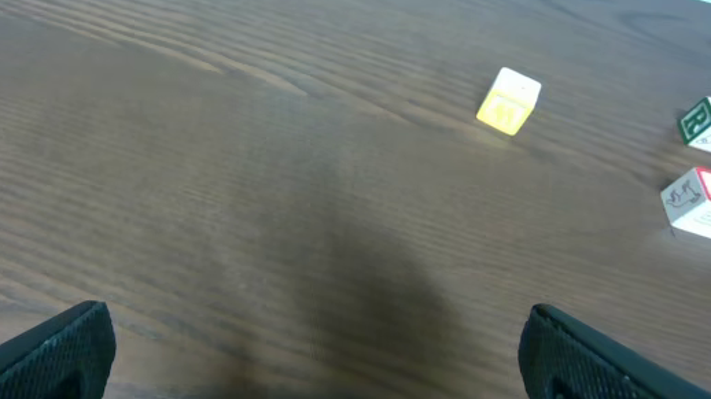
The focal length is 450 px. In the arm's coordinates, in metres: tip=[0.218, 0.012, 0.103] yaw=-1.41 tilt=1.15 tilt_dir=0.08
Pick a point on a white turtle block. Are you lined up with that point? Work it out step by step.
White turtle block: at (704, 200)
Where the gripper would land if lowered vertically: below the picture
Gap right in the picture ≈ 0.260 m
Gap up in the picture ≈ 0.125 m
Picture right, in the arm's axes = (cos(yaw), sin(yaw)) = (cos(-1.41), sin(-1.41)) = (0.160, -0.987)
Picture up, in the arm's axes = (-sin(yaw), cos(yaw)) = (0.987, 0.160)
Move = gap right · picture right + gap up · picture up = 0.260 · (0.160, -0.987) + 0.125 · (0.987, 0.160) = (0.165, -0.237) m
Target = tip + move = (0.218, 0.012) + (0.165, -0.237) = (0.383, -0.225) m
Distance to move = √(0.165² + (-0.237)²) = 0.289 m
Lined up (within 0.02 m)? 0.289 ≥ 0.02, so no
